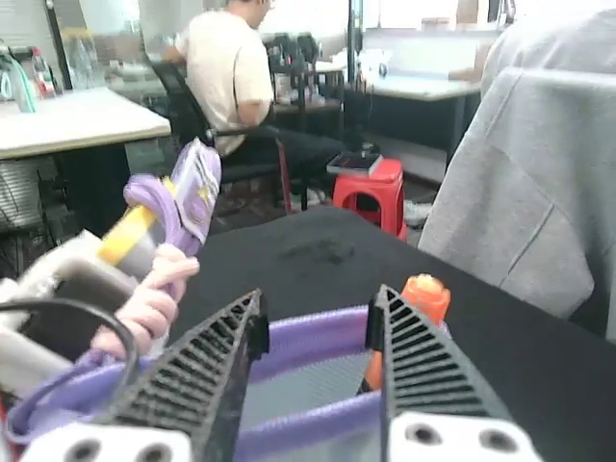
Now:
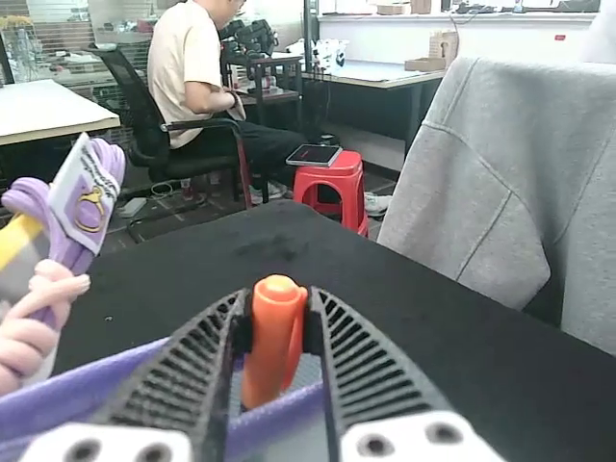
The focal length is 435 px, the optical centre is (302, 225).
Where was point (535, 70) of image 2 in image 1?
[581, 87]
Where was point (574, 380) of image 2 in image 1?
out of view
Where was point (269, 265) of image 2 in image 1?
[316, 268]
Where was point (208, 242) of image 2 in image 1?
[254, 244]
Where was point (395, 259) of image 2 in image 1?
[435, 267]
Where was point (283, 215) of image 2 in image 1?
[329, 220]
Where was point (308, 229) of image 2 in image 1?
[350, 236]
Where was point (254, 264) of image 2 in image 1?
[298, 267]
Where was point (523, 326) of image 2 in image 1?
[562, 338]
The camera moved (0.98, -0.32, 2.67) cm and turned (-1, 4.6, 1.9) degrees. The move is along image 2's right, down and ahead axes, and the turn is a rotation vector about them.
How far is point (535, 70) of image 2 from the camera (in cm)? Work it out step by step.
Match in image 1: (581, 87)
Lens distortion: small
With the camera's turn undone = (581, 87) rotated by (1, -4.6, -1.9) degrees = (531, 77)
Disparity in y = 77 - 70 = 7 px, too small to triangulate
Estimated depth: about 47.4 cm
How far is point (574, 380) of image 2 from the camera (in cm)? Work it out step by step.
Match in image 1: out of view, so can't triangulate
Estimated depth: about 36.9 cm
